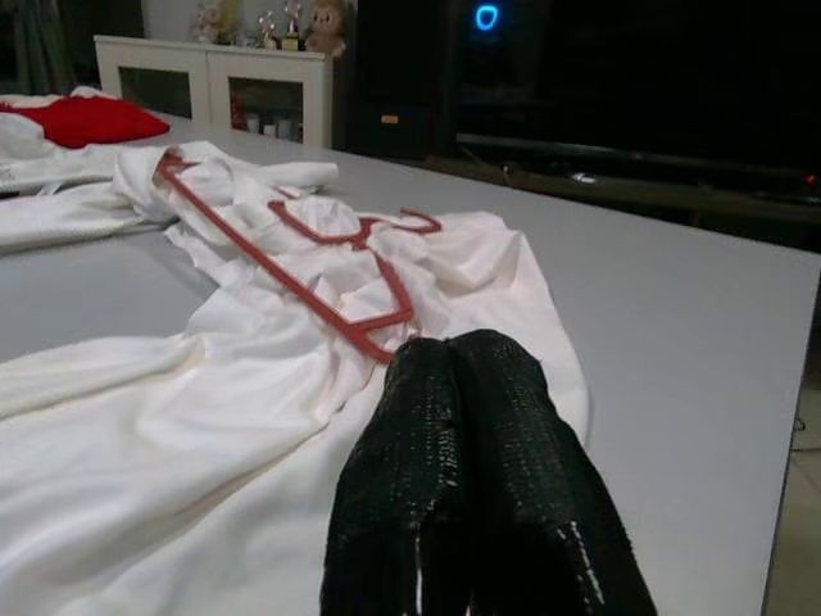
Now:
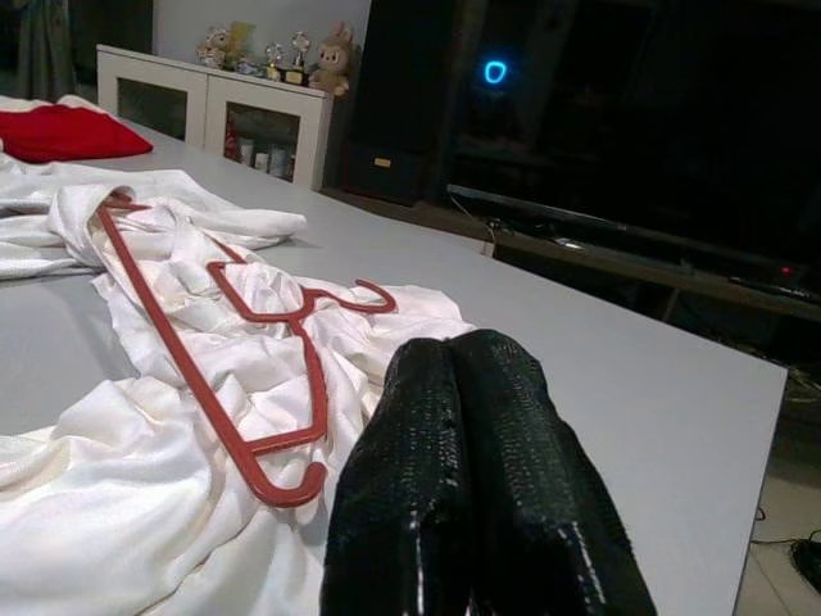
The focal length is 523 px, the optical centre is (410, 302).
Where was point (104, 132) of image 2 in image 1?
[124, 116]
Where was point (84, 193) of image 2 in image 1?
[140, 156]
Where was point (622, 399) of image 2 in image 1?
[667, 287]
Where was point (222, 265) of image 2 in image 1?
[281, 202]
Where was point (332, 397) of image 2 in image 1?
[413, 290]
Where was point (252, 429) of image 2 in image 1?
[352, 315]
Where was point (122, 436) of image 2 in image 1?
[246, 327]
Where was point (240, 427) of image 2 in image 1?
[342, 314]
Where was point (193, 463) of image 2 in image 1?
[312, 340]
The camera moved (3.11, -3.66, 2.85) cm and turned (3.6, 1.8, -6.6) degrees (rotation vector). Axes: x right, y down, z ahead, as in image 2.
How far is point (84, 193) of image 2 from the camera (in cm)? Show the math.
Match in image 1: (140, 156)
Lens distortion: small
Corrected for the turn = (140, 156) rotated by (-3.6, -1.8, 6.6) degrees = (141, 158)
Shift in x = 141 - 84 = 57 px
Pixels from centre = 141 - 410 = -269 px
Depth = (focal length * move right - pixels from centre * move ahead) / shift = (523 * 3.11 - (-269) * 2.85) / 57 = (1626.53 - (-766.65)) / 57 = 2393.18 / 57 = 42.0 cm
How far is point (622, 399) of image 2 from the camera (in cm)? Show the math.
Match in image 1: (667, 287)
Lens distortion: small
Corrected for the turn = (667, 287) rotated by (-3.6, -1.8, 6.6) degrees = (646, 348)
Shift in y = 348 - 399 = -51 px
Pixels from centre = 348 - 302 = 46 px
Depth = (focal length * move down - pixels from centre * move ahead) / shift = (523 * (-3.66) - 46 * 2.85) / (-51) = (-1914.18 - 131.1) / (-51) = -2045.28 / (-51) = 40.1 cm
